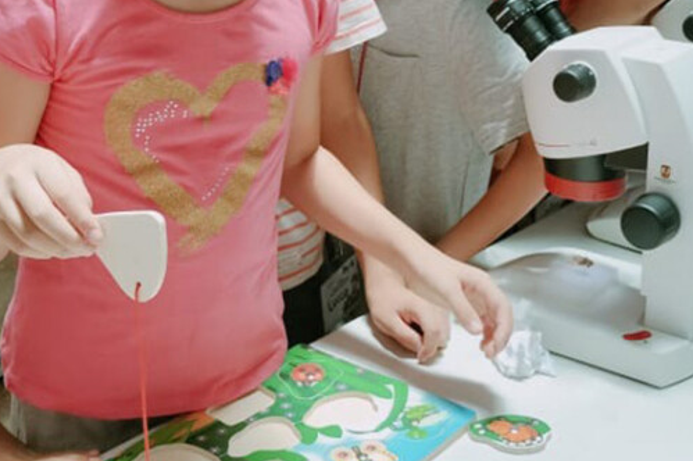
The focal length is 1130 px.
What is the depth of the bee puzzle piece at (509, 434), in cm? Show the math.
Edge pixels: (469, 428), (549, 438)
Real span ~ 8.3 cm
Span in pixels = sqrt((549 - 469)**2 + (438 - 428)**2) = 81 px
Depth = focal length * real span / span in pixels = 1130 * 8.3 / 81 = 115.8 cm
